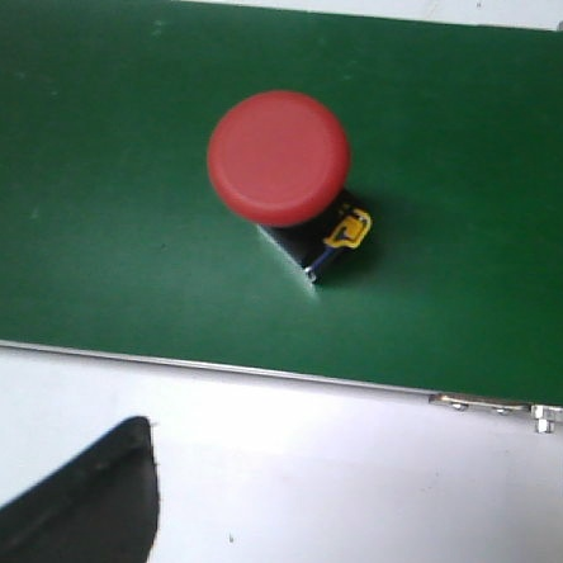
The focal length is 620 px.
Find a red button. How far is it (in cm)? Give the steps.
Location: (278, 159)
Endpoints: (229, 207), (328, 109)
Span in pixels = √((328 - 229)² + (207 - 109)²) = 139 px
Real span ≈ 3.8 cm
Distance = focal length × real span / span in pixels = 620 × 3.8 / 139 = 16.9 cm
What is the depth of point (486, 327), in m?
0.23
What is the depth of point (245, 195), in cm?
16.3
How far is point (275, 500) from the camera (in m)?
0.29
